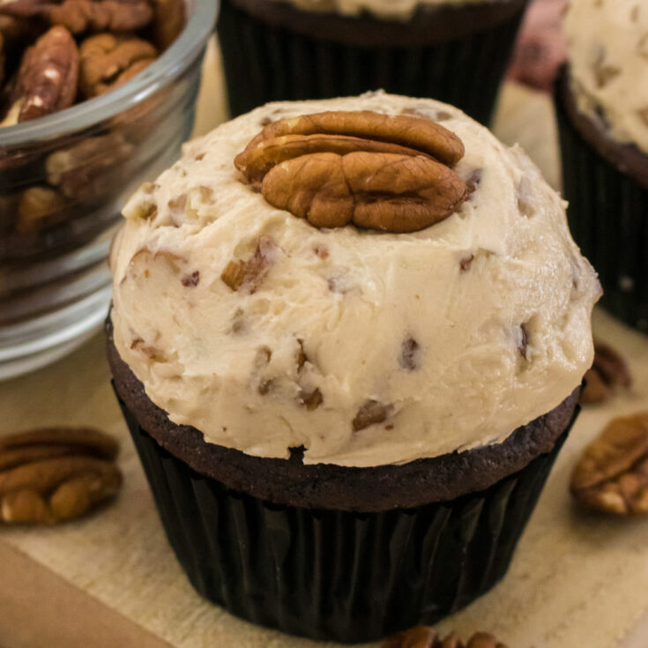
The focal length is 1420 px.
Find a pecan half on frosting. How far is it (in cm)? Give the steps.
Location: (358, 170)
Opposite edges: (234, 160), (465, 184)
Apparent span = √((465 − 234)² + (184 − 160)²) = 232 px
Physical span ≈ 3.2 cm
Distance from the camera = focal length × physical span ÷ apparent span = 1420 × 3.2 ÷ 232 = 19.6 cm
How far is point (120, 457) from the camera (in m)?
0.250
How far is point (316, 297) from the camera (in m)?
0.189
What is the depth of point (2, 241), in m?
0.243
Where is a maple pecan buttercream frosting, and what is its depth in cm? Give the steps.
Location: (351, 286)
Opposite edges: (115, 276), (598, 294)
Apparent span = √((598 − 115)² + (294 − 276)²) = 483 px
Physical span ≈ 6.6 cm
Distance from the camera = focal length × physical span ÷ apparent span = 1420 × 6.6 ÷ 483 = 19.4 cm
